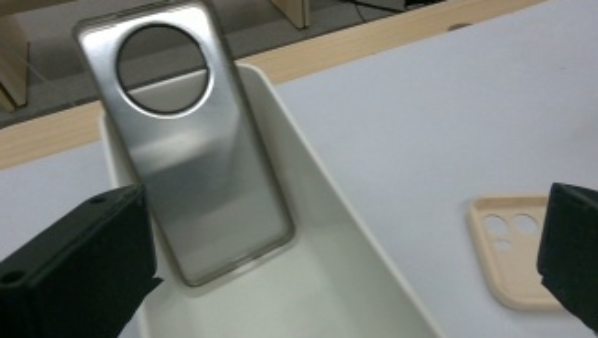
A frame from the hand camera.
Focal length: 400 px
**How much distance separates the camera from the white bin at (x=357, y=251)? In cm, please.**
17.9 cm

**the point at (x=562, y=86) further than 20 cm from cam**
yes

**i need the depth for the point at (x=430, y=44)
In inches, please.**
17.2 in

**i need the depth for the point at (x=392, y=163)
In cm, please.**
31.8 cm

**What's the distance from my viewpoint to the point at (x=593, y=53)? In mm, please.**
408 mm

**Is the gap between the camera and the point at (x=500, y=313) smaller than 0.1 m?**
no

